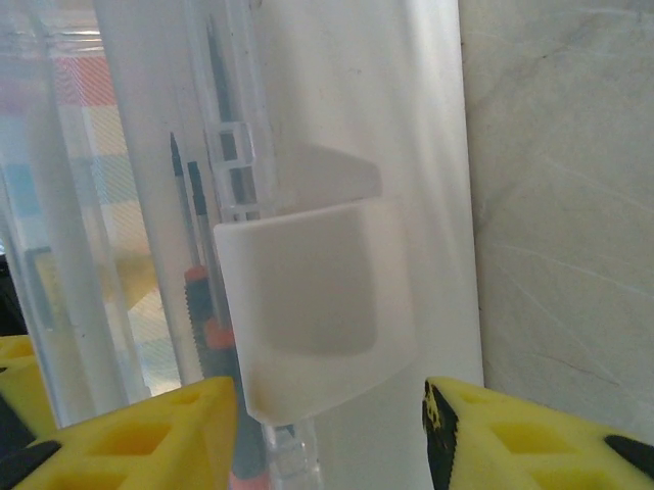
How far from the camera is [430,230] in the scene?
0.425 ft

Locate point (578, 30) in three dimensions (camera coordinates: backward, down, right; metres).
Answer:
(-0.091, -0.050, 0.059)

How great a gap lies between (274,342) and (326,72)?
0.07 meters

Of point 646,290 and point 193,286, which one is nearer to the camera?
point 646,290

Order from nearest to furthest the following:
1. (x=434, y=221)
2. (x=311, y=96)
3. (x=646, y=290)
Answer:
(x=646, y=290) < (x=311, y=96) < (x=434, y=221)

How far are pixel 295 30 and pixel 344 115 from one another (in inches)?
1.00

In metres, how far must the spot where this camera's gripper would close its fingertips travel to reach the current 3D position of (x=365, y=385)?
0.02

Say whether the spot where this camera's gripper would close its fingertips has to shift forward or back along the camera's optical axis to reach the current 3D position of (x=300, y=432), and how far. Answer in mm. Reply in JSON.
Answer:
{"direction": "forward", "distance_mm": 23}

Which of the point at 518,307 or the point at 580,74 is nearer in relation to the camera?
the point at 580,74

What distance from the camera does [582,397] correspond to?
0.360 ft

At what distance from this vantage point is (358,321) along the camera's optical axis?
0.11 m

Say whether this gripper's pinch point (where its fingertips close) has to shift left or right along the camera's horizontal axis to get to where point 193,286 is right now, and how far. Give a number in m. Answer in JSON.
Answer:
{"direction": "left", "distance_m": 0.038}

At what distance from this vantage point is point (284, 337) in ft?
0.33

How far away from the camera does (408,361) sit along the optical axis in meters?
0.12

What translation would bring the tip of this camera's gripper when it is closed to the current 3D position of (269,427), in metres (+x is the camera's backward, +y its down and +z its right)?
(-0.017, 0.015, -0.016)

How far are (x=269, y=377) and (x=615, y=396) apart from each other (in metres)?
0.09

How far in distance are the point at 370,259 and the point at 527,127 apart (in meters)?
0.06

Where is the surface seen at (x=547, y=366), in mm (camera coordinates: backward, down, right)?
(-119, 36, 67)

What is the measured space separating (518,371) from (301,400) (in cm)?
7.4

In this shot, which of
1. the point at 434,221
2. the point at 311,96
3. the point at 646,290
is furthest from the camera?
the point at 434,221

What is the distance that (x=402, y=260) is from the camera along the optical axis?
120 mm

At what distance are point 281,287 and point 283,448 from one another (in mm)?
51

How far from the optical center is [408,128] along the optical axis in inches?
4.80

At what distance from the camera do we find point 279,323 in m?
0.10

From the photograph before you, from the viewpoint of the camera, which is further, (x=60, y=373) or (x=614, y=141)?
(x=60, y=373)

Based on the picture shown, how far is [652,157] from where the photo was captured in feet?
0.27

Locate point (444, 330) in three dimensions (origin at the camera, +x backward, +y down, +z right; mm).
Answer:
(-136, 28, 41)
